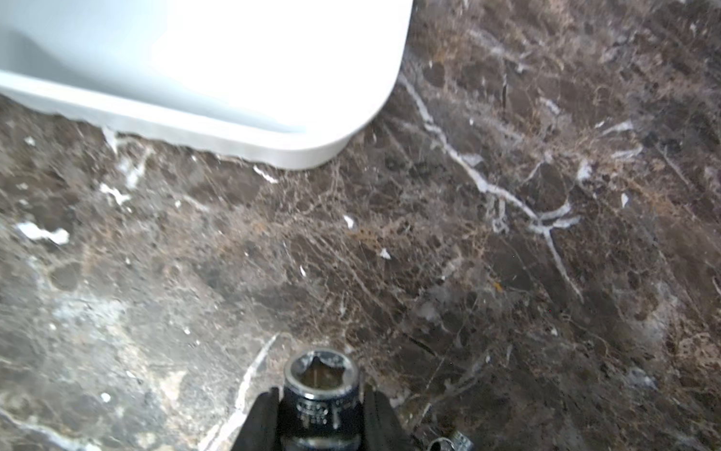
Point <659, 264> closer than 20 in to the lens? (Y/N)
Y
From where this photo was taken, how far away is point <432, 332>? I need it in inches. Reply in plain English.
The camera is 8.0 in from point <432, 332>.
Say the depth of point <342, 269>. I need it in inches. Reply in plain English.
It's about 7.8 in away.
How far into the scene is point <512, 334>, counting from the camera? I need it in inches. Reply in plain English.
Close to 8.3 in.
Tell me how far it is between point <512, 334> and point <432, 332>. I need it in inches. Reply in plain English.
About 1.9 in, straight-line.
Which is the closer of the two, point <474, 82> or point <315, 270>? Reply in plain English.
Should be point <315, 270>.
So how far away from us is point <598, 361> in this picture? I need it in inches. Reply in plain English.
Point <598, 361> sits about 8.6 in away.
